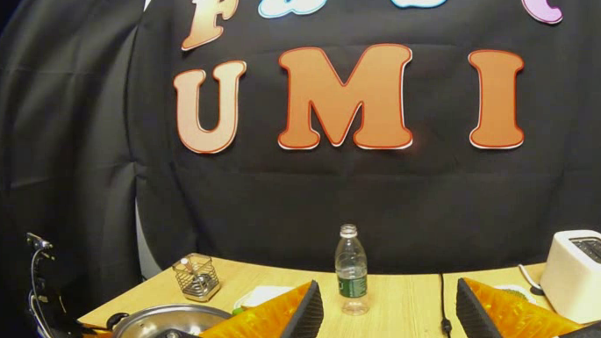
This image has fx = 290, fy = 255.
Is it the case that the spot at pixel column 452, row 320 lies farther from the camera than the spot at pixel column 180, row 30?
no

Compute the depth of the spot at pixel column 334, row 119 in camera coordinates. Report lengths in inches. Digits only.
28.8

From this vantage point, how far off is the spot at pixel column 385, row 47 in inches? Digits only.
26.1

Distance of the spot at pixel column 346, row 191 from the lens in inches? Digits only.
29.5

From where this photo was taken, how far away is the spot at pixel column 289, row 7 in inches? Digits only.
29.1

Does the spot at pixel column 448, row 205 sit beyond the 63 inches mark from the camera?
no

